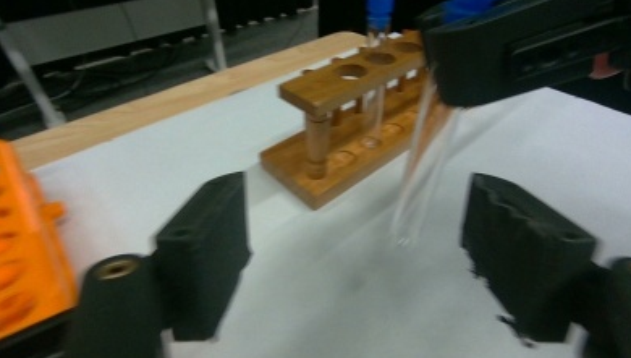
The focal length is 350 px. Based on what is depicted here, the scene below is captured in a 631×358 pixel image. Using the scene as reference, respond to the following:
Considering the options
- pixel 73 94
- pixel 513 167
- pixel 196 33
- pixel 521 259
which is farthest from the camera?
pixel 196 33

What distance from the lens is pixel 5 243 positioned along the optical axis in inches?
6.93

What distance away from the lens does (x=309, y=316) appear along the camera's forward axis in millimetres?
194

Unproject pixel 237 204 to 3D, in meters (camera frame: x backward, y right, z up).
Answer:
(-0.090, -0.020, -0.007)

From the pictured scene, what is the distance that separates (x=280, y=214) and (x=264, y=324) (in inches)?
3.20

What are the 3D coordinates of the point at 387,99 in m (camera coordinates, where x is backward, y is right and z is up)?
(-0.339, 0.070, 0.076)

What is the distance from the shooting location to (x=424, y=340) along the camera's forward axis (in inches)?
7.20

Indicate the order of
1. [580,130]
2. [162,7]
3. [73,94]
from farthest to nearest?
[73,94]
[162,7]
[580,130]

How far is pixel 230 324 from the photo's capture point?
19.1cm

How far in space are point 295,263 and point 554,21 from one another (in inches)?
7.03

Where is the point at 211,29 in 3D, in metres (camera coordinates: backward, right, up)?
(-1.635, -0.479, 0.685)

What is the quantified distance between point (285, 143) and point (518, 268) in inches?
9.12

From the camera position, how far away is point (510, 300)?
77 millimetres

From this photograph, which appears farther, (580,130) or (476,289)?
(580,130)

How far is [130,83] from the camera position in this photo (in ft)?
5.718

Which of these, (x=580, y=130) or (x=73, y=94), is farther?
(x=73, y=94)

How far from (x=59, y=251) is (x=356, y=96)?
0.194 metres

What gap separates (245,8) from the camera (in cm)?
219.5

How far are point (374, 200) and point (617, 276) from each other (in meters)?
0.202

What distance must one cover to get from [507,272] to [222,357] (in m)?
0.153

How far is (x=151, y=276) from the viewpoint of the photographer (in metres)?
0.067

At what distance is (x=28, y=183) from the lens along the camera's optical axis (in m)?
0.219

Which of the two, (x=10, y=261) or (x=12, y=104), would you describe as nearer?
(x=10, y=261)
